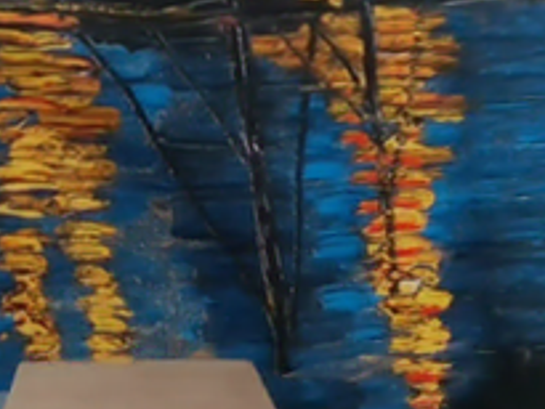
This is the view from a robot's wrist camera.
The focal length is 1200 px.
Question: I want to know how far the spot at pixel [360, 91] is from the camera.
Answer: Roughly 19.3 in.

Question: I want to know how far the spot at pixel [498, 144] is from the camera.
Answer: Roughly 19.6 in.

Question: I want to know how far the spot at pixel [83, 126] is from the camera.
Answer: Roughly 18.8 in.

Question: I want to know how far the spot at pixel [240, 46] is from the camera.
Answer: Roughly 19.0 in.

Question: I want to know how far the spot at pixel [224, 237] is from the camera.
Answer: Roughly 19.1 in.

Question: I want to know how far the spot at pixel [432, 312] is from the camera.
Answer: Roughly 19.7 in.

